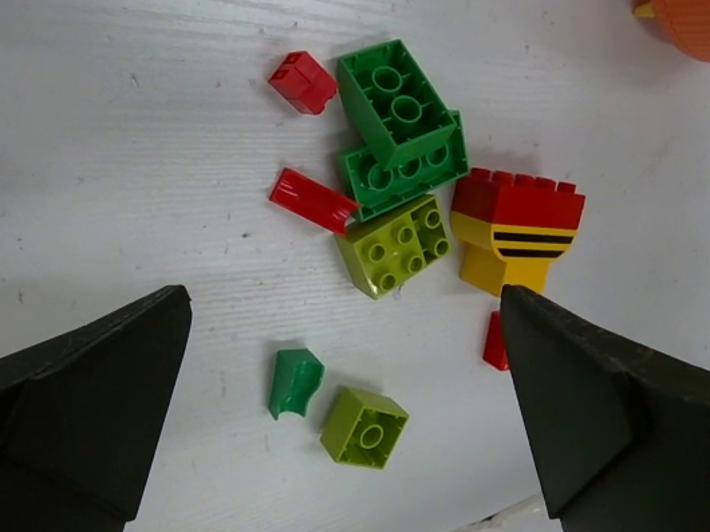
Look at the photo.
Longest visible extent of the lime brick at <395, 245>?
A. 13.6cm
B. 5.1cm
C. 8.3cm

B

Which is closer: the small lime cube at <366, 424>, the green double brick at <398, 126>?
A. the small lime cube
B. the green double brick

B

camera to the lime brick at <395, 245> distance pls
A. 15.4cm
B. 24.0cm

B

